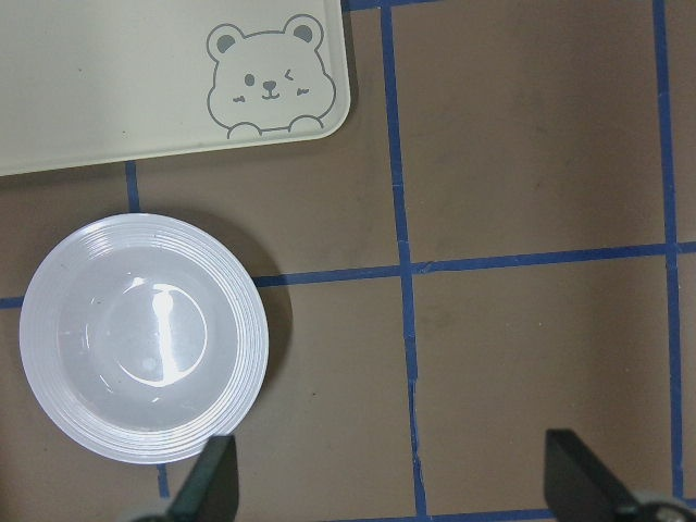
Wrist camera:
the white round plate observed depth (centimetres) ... 47.6
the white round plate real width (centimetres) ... 22.2
